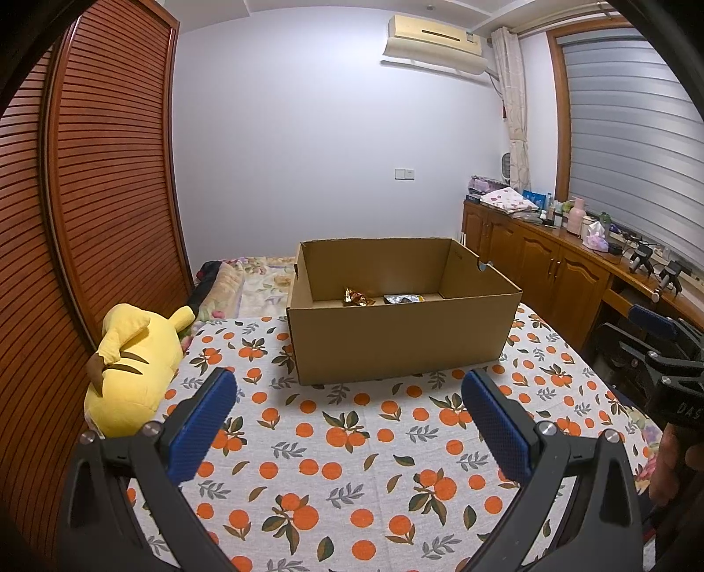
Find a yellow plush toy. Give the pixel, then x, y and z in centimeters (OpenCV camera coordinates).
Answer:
[131, 365], at (-45.5, 15.2, 41.2)

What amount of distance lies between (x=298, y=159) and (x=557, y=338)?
6.588 feet

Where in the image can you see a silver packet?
(403, 299)

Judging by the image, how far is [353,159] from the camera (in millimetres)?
1935

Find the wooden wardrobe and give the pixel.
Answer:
(101, 175)

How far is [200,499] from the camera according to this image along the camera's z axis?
18.2cm

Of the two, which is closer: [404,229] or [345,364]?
[345,364]

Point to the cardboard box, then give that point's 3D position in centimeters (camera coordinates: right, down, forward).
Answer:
(403, 334), at (6.3, 4.9, 31.3)

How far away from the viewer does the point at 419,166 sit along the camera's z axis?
6.636 feet

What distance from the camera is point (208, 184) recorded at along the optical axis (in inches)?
72.09

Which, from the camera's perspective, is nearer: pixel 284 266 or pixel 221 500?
pixel 221 500

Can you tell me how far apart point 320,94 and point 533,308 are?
2156 millimetres

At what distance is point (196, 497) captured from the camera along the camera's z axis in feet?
0.596

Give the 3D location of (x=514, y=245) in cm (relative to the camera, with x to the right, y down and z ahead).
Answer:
(114.2, -32.7, 162.1)

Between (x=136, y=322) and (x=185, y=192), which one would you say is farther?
(x=185, y=192)

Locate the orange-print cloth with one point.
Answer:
(352, 440)

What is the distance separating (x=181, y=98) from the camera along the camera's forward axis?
1.432 meters

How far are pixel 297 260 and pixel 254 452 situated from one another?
27.4 centimetres

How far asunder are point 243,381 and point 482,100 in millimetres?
2700

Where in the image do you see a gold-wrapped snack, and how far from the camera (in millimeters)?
(355, 297), 519 millimeters

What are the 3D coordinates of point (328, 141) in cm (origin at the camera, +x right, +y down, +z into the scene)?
(-17.1, -115.9, 184.3)

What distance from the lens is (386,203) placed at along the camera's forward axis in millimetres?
2147

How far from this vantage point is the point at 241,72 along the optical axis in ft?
4.750
